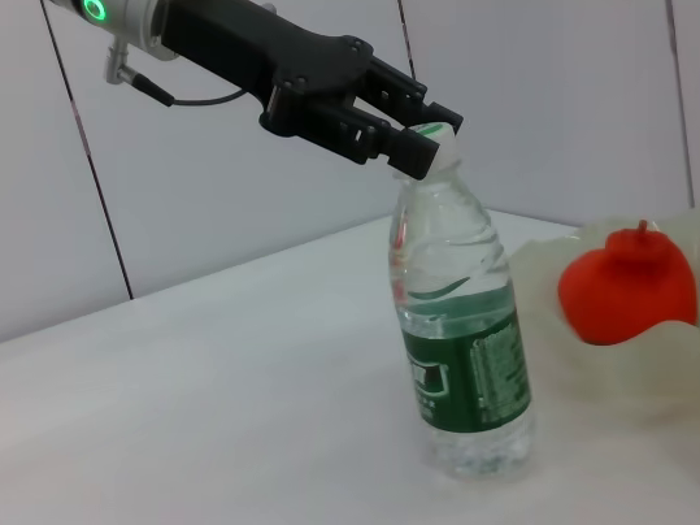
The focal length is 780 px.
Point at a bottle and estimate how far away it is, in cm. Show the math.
Pixel: (450, 265)
Opposite edges: (421, 126), (487, 474)
Size in the image = sqrt((487 - 421)^2 + (474 - 126)^2) = 354 px
Physical size ≈ 18.5 cm
Distance from the camera = focal length * physical size / size in the image = 780 * 18.5 / 354 = 40.8 cm
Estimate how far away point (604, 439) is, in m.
0.43
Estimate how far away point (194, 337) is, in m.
0.73
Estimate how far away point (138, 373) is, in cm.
67.1
